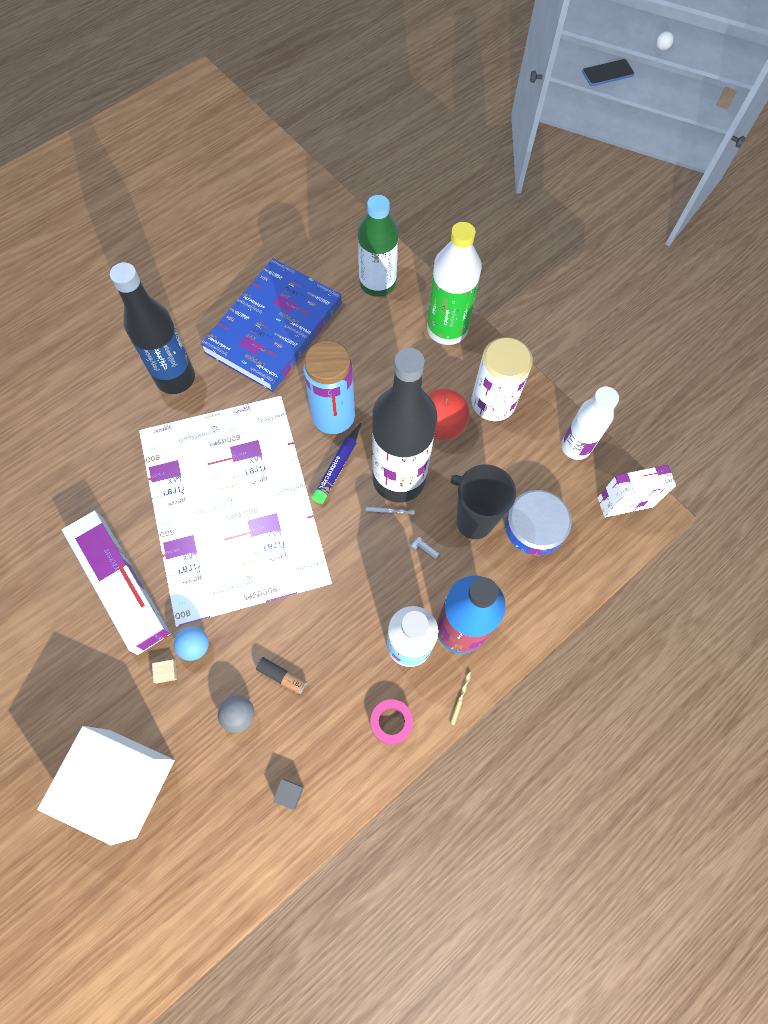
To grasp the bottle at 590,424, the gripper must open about 4.3cm.
